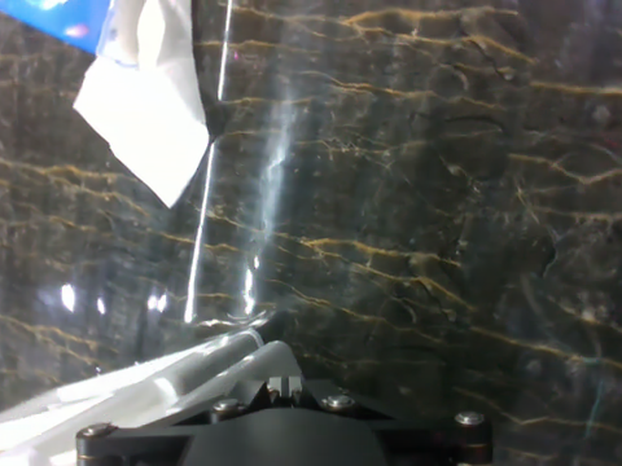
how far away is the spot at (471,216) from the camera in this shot The camera is 13.9 inches from the spot at (471,216).
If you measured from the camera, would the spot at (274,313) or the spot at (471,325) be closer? The spot at (471,325) is in front.
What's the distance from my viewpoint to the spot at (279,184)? It's 15.9 inches away.
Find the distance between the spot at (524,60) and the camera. 13.0 inches from the camera.
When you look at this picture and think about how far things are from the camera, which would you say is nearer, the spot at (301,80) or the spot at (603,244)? The spot at (603,244) is nearer.
